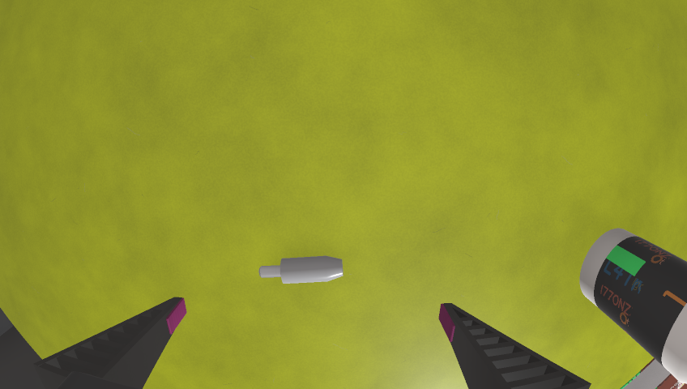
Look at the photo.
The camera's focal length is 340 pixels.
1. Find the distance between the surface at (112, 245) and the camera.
15.8 cm
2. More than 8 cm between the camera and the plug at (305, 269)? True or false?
true
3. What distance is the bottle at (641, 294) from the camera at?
11.2 cm
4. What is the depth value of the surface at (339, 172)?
14.9 cm
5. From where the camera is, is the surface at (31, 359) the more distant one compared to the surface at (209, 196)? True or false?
true
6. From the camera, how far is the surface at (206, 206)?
15.2 cm
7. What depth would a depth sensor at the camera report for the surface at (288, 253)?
15.8 cm
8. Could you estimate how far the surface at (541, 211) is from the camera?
15.3 cm
